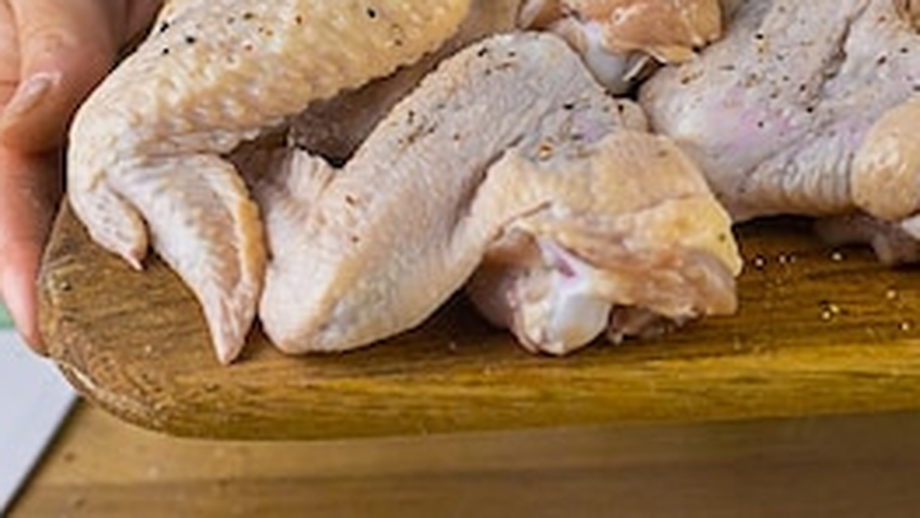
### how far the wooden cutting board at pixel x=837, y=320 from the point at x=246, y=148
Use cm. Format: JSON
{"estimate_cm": 16.5}

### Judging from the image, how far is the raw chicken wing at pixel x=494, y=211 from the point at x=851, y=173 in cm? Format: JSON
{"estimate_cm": 9.0}

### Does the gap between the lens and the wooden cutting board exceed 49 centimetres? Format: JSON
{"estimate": true}

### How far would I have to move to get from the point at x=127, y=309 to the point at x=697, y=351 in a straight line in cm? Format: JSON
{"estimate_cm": 14.5}

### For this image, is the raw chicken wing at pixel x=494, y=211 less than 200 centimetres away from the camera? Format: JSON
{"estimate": true}

